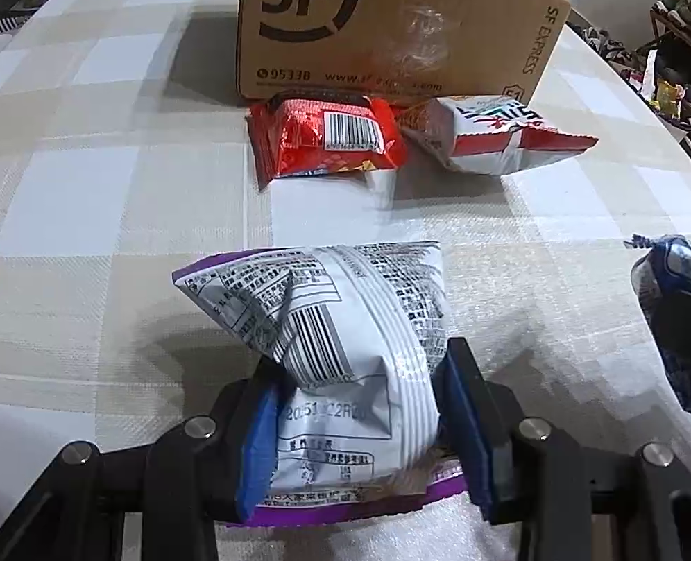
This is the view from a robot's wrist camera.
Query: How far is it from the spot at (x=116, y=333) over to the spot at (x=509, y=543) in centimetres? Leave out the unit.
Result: 17.9
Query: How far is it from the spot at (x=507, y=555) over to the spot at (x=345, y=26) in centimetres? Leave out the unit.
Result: 27.1
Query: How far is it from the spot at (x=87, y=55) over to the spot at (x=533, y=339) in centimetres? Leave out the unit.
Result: 37.3
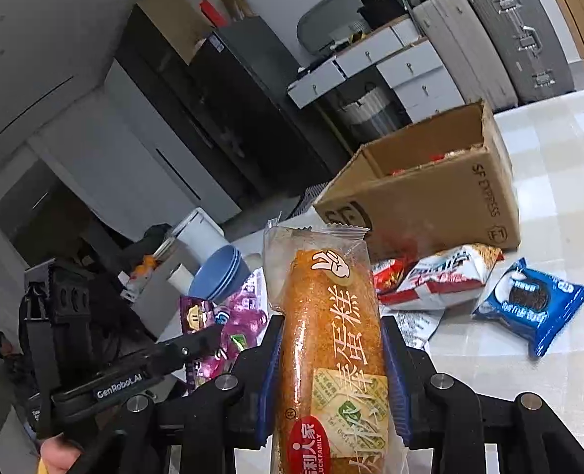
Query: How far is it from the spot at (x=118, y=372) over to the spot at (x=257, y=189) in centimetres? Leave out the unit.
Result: 282.8
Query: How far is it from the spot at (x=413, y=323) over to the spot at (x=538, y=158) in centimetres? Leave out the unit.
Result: 28.3
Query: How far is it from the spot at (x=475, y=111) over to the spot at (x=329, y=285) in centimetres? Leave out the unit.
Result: 31.8
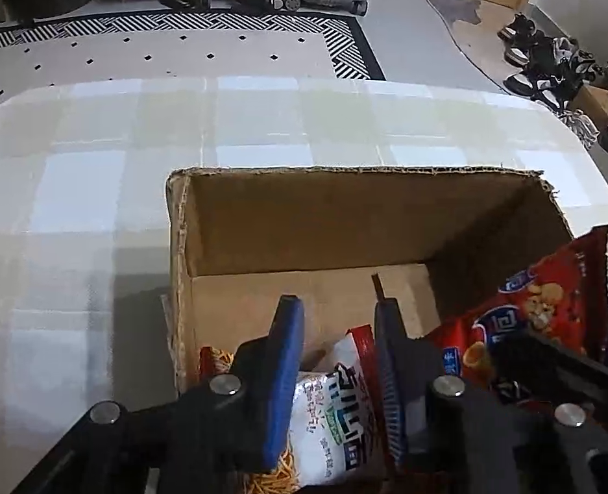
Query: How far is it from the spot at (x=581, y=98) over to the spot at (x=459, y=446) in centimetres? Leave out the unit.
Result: 157.2
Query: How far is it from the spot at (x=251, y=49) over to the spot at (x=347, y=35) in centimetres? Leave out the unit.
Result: 37.0
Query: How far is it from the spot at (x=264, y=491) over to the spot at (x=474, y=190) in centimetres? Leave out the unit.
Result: 18.3
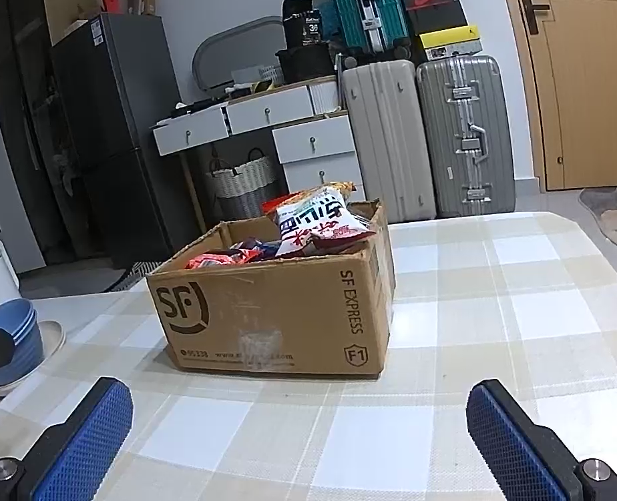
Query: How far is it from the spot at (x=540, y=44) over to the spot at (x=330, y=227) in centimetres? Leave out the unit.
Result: 212.9
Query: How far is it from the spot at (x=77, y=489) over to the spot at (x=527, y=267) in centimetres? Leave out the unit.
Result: 47.1
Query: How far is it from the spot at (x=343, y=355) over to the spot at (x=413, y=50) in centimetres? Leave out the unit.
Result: 166.3
